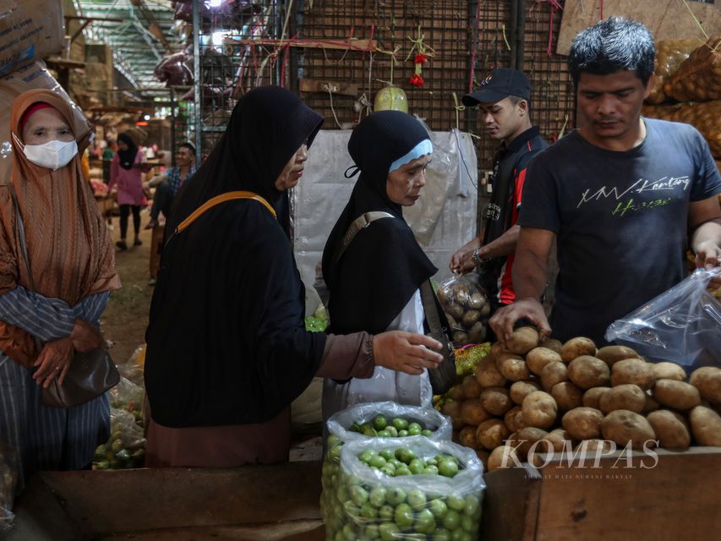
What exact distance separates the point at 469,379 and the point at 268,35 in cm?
388

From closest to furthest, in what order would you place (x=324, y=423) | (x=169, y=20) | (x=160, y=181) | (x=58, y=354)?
(x=324, y=423) → (x=58, y=354) → (x=160, y=181) → (x=169, y=20)

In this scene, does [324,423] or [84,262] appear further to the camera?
[84,262]

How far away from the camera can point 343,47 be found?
4956mm

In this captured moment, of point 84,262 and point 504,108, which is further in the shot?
point 504,108

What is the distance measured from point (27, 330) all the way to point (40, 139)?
0.69 metres

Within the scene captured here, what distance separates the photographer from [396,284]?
2058 millimetres

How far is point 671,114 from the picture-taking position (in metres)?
4.18

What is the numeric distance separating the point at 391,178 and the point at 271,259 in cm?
60

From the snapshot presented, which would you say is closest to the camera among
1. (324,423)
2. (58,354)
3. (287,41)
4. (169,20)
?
(324,423)

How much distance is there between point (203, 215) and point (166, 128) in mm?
22324

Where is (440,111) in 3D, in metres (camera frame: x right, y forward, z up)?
(0.64, 5.31, 1.27)

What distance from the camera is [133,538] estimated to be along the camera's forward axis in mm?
2053

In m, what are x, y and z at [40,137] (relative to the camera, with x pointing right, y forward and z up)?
(-1.16, 2.42, 0.48)

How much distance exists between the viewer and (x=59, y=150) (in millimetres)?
2430

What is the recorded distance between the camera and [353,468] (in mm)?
1557

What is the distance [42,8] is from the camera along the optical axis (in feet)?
11.6

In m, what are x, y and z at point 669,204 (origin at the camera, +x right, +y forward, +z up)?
(1.01, 2.18, 0.22)

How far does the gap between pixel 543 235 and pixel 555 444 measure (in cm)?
93

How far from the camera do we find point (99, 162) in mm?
18794

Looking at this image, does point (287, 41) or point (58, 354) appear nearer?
point (58, 354)

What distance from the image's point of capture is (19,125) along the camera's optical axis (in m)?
2.41

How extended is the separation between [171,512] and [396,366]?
0.87 m
